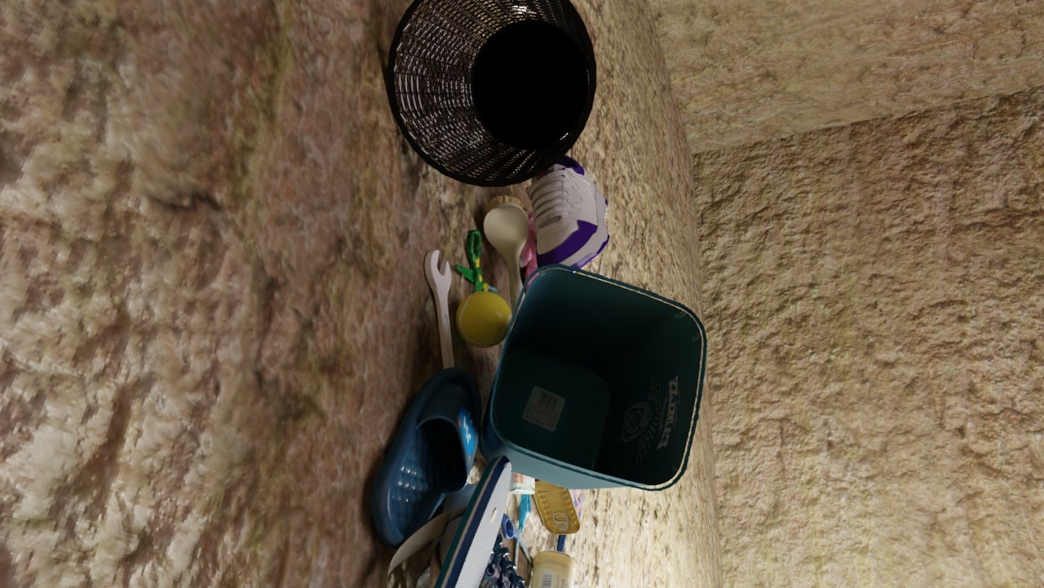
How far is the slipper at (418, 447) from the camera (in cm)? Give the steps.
Edges: (469, 374), (390, 547)
Real size parallel to the image plane ≈ 18.3 cm
Size in the image = sqrt((469 - 390)^2 + (547 - 374)^2) = 190 px
Focal length ≈ 750 px
Distance from the camera = focal length * real size / size in the image = 750 * 18.3 / 190 = 72.2 cm
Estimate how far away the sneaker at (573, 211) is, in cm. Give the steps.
Edges: (567, 156), (568, 266)
Real size parallel to the image plane ≈ 14.5 cm
Size in the image = sqrt((568 - 567)^2 + (266 - 156)^2) = 110 px
Distance from the camera = focal length * real size / size in the image = 750 * 14.5 / 110 = 98.9 cm
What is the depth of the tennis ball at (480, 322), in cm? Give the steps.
Edges: (483, 291), (483, 348)
Real size parallel to the image plane ≈ 6.5 cm
Size in the image = 348 - 291 = 57 px
Distance from the camera = focal length * real size / size in the image = 750 * 6.5 / 57 = 85.5 cm
